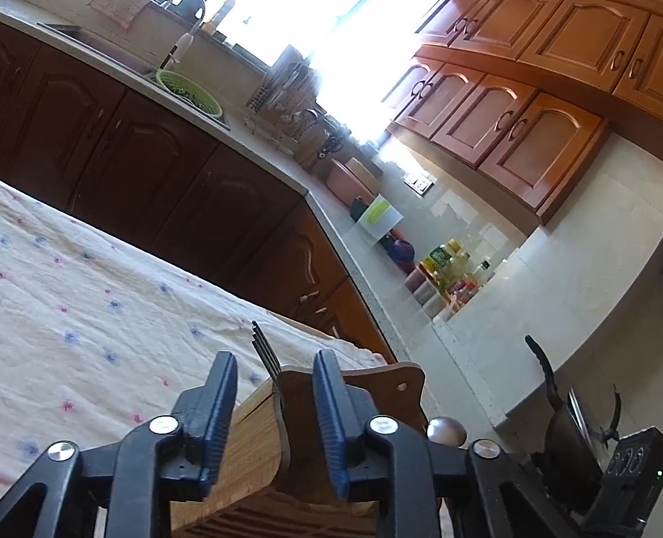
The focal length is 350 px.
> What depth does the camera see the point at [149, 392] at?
It's 254 millimeters away.
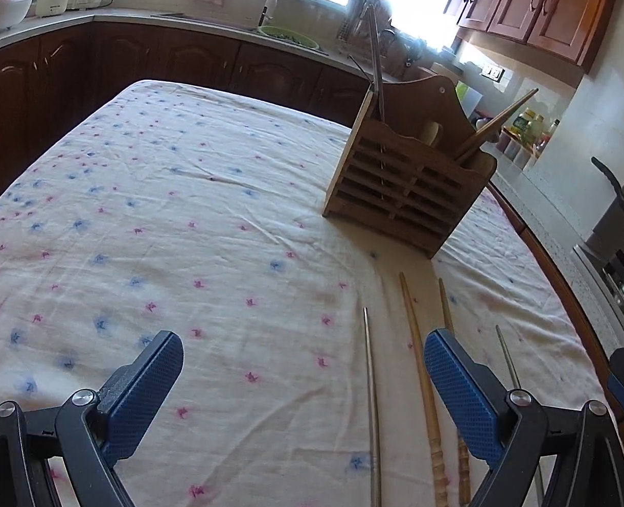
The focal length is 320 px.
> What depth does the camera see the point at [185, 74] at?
It's 1094 millimeters away.
